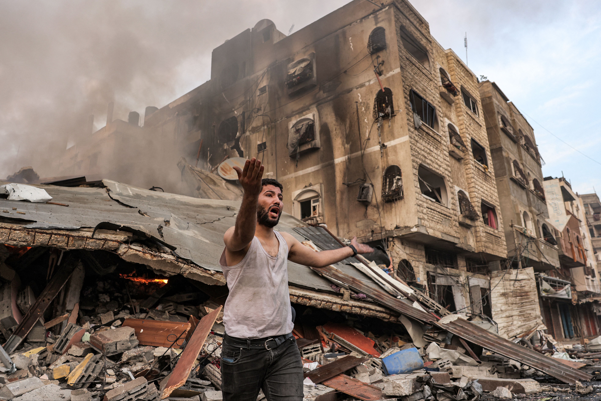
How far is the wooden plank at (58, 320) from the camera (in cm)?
481.2
